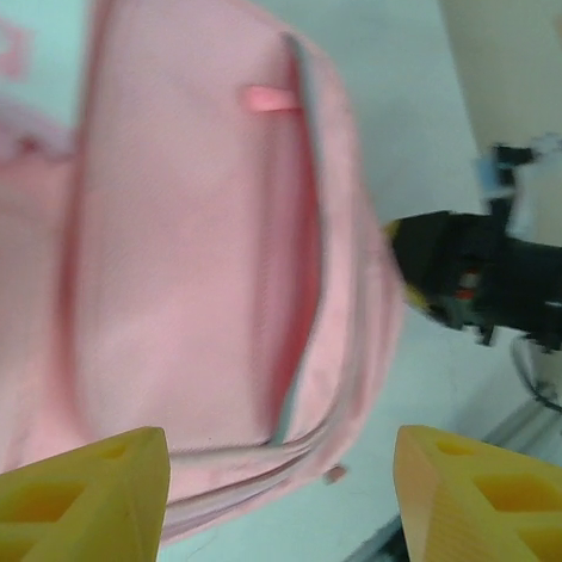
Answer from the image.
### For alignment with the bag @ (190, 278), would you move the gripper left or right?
left

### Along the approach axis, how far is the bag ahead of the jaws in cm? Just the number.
11.6

